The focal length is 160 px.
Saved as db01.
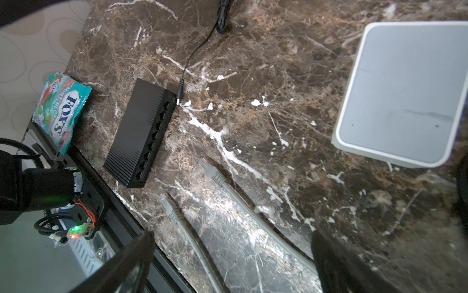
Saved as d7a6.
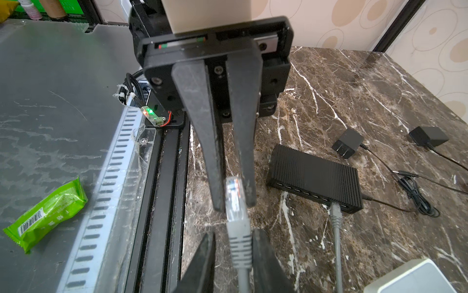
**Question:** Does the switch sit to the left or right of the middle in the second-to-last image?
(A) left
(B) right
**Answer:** A

